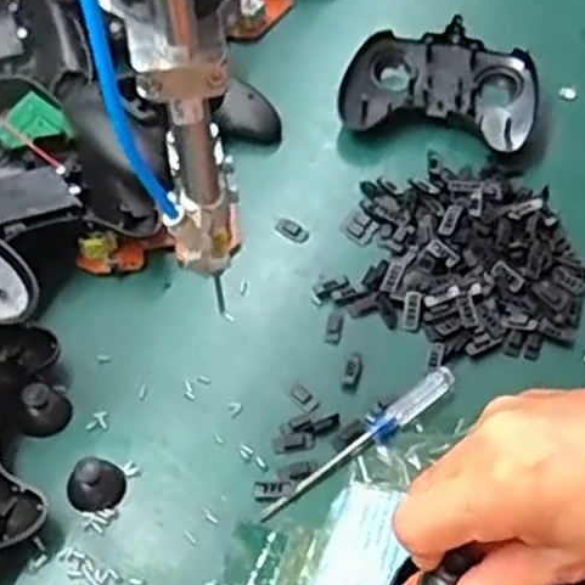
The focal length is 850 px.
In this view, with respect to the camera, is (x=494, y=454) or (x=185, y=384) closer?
(x=494, y=454)

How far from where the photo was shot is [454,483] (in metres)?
0.28

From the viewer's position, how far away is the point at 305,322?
0.46 metres

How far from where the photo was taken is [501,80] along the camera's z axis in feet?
1.88

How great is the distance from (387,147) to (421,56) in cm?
8.1

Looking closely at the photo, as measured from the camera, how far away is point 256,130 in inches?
21.74

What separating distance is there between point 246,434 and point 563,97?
0.32 m

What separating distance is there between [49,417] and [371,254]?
195 mm

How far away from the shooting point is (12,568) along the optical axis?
380mm

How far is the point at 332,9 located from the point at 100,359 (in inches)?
13.08

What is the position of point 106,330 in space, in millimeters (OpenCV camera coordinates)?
(-98, 22, 466)

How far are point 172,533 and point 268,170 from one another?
0.24 meters

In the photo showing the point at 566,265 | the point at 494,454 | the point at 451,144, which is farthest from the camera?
the point at 451,144

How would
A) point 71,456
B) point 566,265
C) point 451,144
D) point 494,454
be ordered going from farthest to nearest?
point 451,144, point 566,265, point 71,456, point 494,454

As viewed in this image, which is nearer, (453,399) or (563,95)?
(453,399)

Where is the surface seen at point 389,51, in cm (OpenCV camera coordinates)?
(6.5, -15.4, 58.3)

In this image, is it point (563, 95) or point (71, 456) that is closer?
point (71, 456)

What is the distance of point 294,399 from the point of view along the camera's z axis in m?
0.43

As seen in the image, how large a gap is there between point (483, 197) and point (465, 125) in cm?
6.6

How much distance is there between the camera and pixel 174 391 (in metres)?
0.44

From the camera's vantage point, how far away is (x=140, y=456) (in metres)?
0.41

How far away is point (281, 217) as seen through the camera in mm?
512

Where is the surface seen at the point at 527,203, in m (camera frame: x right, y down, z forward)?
(0.136, -0.050, 0.495)
